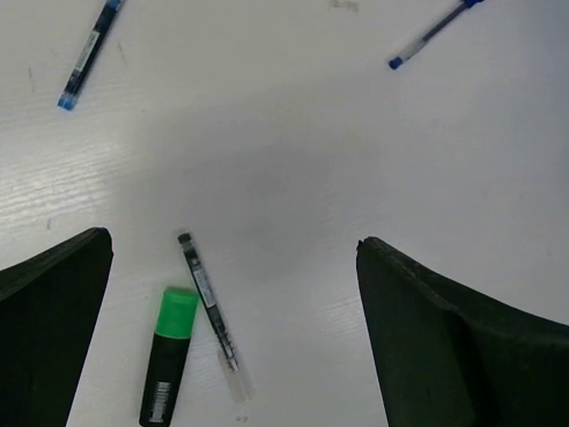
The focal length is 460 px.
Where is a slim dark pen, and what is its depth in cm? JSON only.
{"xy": [213, 315], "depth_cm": 34.3}
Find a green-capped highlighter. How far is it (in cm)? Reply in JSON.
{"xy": [167, 359], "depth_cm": 33.1}
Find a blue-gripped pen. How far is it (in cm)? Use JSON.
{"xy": [455, 12], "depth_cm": 37.3}
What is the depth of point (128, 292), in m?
0.335
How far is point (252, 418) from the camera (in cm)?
36.2
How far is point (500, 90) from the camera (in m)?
0.389
